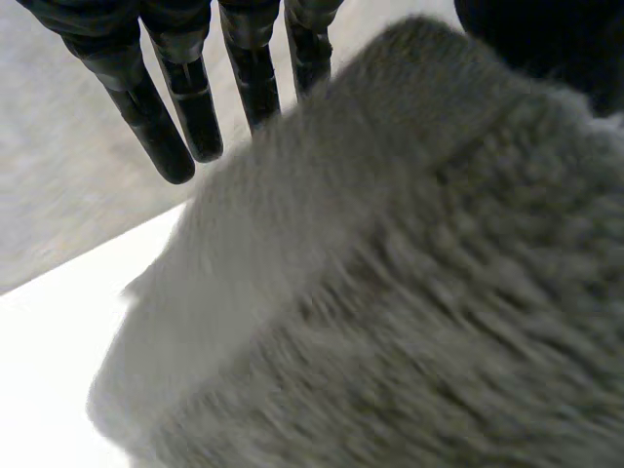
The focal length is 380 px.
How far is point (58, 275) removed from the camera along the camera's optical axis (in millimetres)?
506

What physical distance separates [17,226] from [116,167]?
0.149 meters

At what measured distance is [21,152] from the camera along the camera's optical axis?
19.67 inches

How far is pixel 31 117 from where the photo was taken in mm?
500

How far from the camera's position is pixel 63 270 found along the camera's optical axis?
20.46 inches

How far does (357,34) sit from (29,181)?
641 mm

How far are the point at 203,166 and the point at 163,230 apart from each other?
0.472ft

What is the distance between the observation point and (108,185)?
0.562m

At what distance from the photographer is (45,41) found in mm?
498

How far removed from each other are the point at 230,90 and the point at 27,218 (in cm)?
35.9

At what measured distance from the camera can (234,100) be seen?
2.145ft

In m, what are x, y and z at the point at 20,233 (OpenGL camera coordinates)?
(-0.393, 0.005, -0.510)

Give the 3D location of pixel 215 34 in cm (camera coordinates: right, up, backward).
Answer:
(-15.8, 33.0, -61.8)

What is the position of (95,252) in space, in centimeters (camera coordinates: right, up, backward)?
(-31.2, -2.1, -54.5)

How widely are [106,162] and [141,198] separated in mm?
71

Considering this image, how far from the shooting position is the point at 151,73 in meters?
0.572

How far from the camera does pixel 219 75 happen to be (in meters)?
0.633

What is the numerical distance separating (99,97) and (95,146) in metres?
0.071
